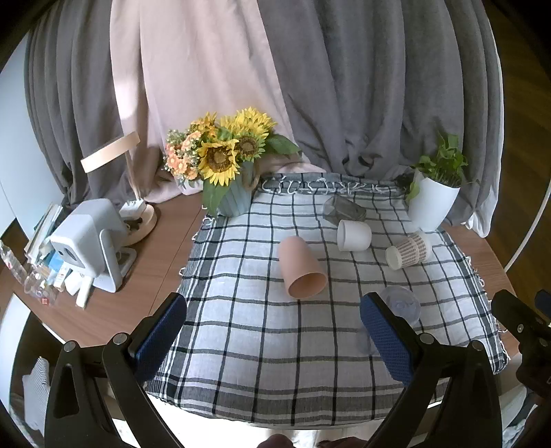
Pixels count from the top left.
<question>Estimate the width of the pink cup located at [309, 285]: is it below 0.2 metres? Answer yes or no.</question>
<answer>Yes</answer>
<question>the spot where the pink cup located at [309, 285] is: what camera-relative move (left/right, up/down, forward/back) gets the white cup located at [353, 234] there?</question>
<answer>0.101 metres left; 0.098 metres down; 0.034 metres back</answer>
